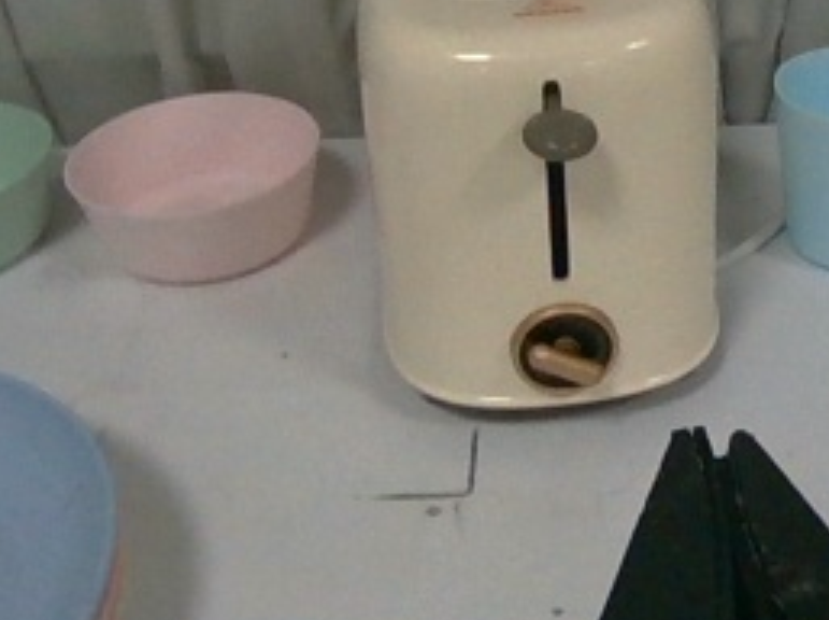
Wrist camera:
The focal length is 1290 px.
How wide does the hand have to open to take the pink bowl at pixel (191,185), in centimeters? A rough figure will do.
Around 11 centimeters
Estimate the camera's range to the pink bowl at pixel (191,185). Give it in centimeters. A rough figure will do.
Around 65 centimeters
